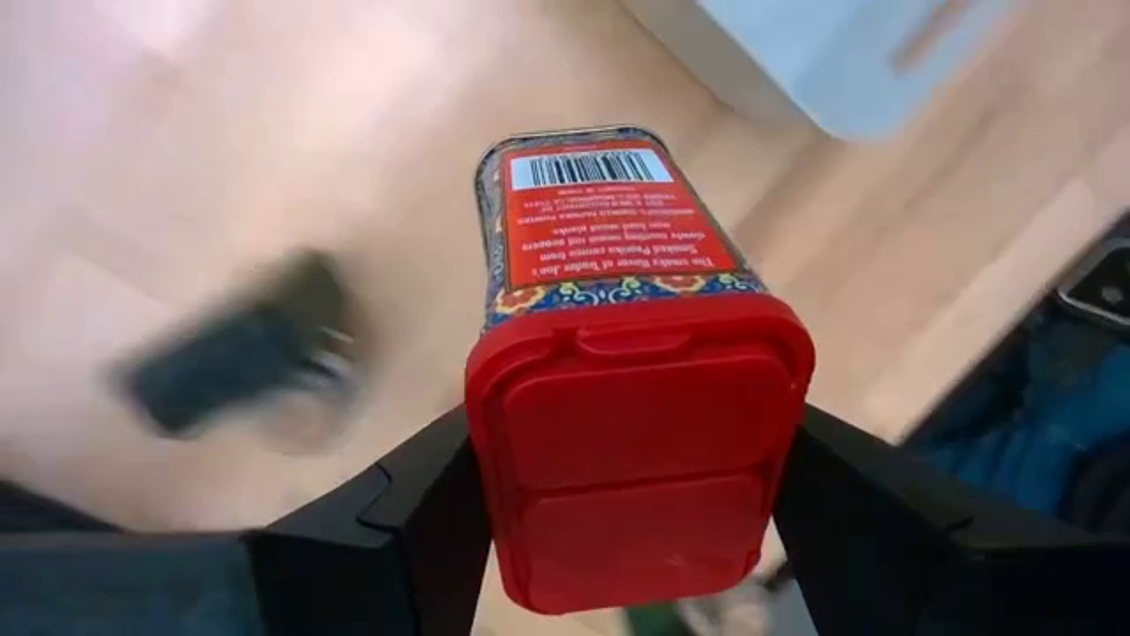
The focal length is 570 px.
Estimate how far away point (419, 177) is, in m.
0.26
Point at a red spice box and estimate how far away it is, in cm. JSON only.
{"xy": [629, 354], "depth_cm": 7.0}
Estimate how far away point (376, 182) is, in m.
0.25
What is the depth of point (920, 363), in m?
0.34
